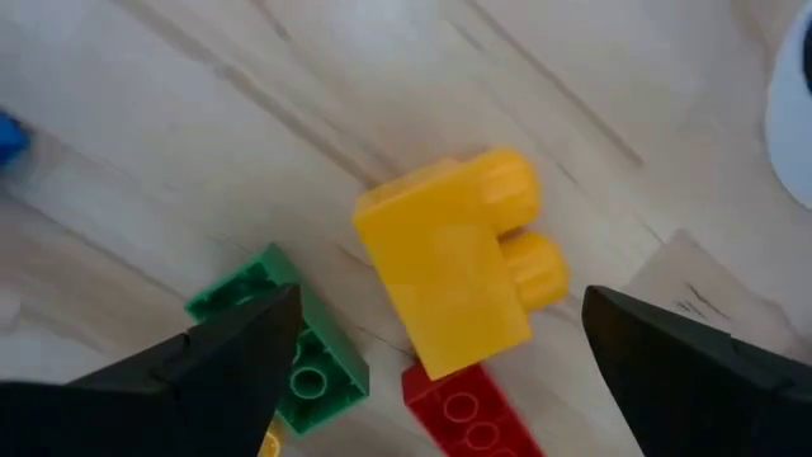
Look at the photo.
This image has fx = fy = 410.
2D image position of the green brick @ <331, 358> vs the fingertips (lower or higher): lower
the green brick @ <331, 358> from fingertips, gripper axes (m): left by 0.038 / down by 0.041 / forward by 0.029
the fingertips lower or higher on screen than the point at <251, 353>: higher
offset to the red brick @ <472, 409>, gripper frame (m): right by 0.014 / down by 0.062 / forward by 0.026
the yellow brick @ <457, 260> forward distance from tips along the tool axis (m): 0.021
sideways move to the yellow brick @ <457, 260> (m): right by 0.005
